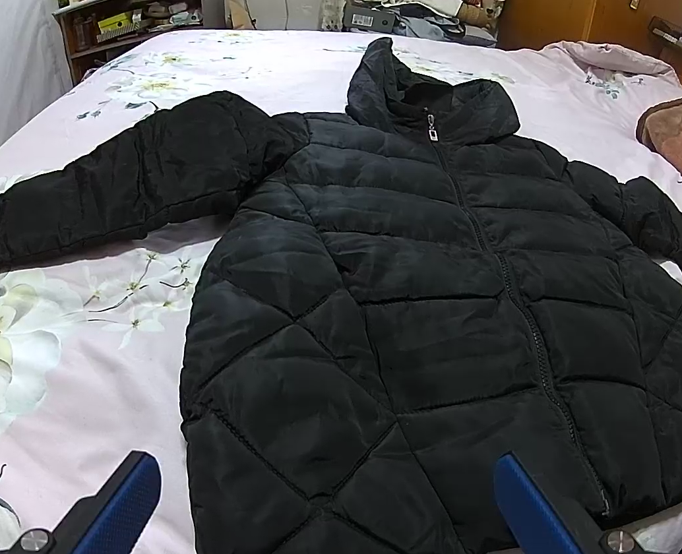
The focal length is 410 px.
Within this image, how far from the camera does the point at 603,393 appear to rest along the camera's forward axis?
0.24 metres

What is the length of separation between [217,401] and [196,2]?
1858 mm

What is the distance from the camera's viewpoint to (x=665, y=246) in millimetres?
375

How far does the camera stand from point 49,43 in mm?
1226

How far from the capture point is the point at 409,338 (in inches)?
10.13

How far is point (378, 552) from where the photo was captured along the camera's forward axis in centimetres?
16.8

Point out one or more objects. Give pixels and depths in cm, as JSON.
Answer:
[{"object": "cluttered shelf", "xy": [134, 15], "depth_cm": 139.3}, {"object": "pink floral bed", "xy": [22, 358], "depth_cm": 24.3}, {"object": "black quilted hooded jacket", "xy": [431, 305], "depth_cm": 27.6}]

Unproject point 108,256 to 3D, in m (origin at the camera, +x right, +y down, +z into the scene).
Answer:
(-0.216, -0.026, 0.337)

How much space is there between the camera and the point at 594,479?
0.19 meters

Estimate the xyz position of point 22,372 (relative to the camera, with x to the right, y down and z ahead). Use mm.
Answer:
(-243, 63, 234)

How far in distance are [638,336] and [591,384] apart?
0.277ft

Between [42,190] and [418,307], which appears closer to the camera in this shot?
[418,307]

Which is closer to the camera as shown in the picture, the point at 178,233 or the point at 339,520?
the point at 339,520

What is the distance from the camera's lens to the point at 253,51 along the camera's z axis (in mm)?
888

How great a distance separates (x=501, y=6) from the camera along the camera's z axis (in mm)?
1651

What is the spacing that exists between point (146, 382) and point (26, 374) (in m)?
0.11

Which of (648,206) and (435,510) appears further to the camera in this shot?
(648,206)

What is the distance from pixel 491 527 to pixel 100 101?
79.4 centimetres
